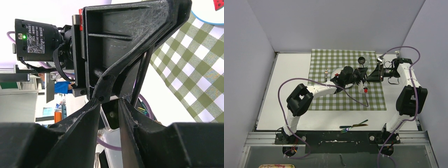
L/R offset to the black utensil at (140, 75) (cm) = right by 3
